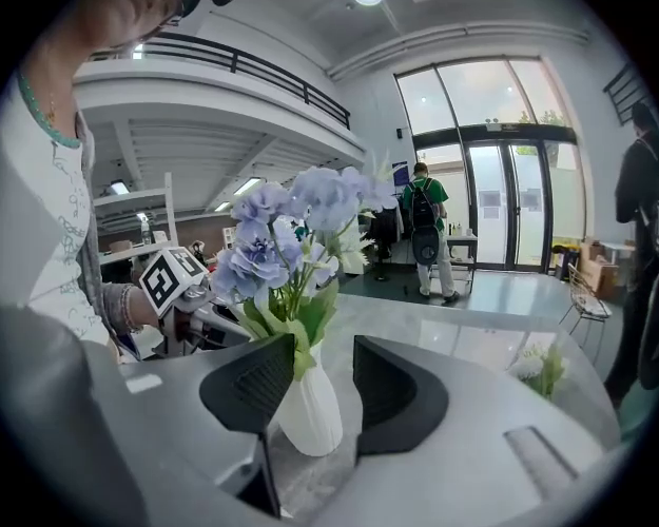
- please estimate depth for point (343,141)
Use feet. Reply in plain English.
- It's 7.9 feet away.
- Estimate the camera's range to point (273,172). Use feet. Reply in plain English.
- About 11.4 feet from the camera.
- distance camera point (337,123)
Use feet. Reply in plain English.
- I'd say 7.0 feet.
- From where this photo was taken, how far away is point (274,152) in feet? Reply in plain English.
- Looks like 8.2 feet.
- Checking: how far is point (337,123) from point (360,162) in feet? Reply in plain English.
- My estimate is 3.3 feet.
